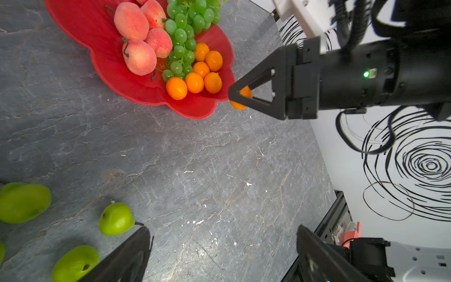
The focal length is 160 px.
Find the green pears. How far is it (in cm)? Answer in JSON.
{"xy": [116, 219], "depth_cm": 16.2}
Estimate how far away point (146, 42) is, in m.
0.23
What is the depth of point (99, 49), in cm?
18.6
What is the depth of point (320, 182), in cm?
52.5
